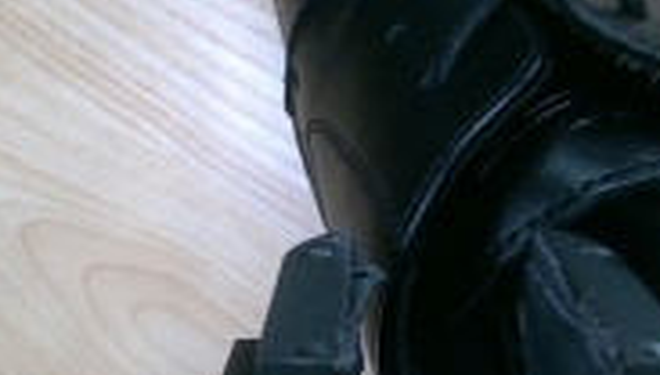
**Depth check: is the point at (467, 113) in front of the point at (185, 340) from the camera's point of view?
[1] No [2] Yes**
[2]

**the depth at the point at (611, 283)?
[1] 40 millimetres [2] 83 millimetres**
[2]

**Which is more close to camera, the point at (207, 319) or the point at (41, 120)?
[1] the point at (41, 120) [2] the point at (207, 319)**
[2]

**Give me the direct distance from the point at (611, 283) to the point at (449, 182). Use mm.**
25 millimetres

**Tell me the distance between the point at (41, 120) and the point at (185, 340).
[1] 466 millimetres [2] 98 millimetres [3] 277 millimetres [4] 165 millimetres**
[2]

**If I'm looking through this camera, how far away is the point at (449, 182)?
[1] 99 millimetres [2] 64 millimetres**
[1]

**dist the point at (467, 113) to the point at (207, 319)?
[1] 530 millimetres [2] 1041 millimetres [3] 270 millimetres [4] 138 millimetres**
[4]

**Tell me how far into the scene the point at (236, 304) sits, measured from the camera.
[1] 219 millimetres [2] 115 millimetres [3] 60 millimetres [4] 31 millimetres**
[1]

